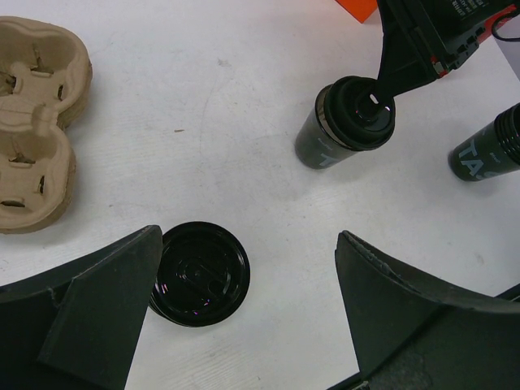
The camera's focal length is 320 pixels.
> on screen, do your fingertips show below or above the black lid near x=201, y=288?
above
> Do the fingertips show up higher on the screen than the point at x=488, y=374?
yes
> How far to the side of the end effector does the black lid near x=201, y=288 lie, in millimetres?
left 46
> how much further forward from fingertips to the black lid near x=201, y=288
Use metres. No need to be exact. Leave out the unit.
0.04
